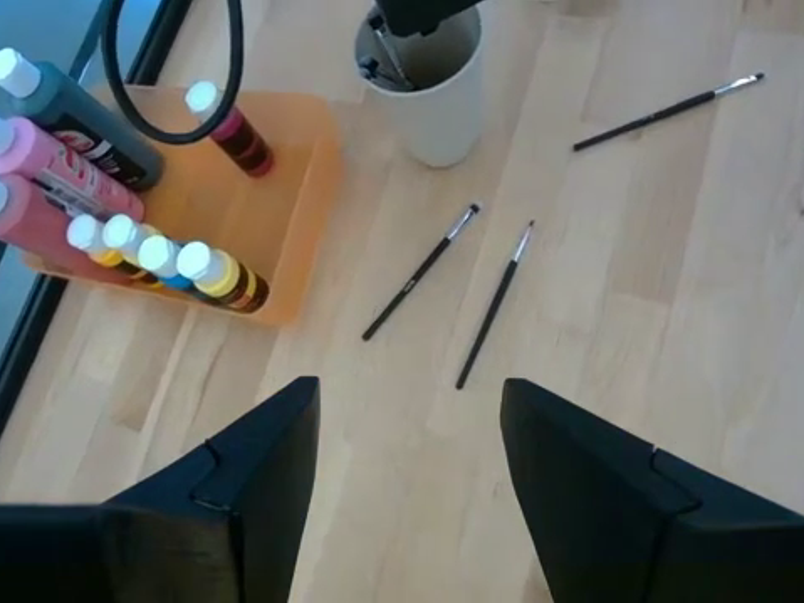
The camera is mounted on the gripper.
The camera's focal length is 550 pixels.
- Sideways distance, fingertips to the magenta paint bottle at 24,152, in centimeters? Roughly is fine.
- 26 centimeters to the left
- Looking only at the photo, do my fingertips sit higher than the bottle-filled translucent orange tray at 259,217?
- no
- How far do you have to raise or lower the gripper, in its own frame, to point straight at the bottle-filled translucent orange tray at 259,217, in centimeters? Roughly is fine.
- 4 centimeters down
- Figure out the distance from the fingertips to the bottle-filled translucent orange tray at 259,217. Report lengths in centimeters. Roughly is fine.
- 41 centimeters
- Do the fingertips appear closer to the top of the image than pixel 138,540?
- yes
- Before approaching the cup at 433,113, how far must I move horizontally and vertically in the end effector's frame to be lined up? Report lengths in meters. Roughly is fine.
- 0.04 meters to the right, then 0.05 meters up
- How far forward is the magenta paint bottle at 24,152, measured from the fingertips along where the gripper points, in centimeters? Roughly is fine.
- 32 centimeters
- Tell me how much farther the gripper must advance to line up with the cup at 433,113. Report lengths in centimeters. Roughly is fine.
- 29 centimeters
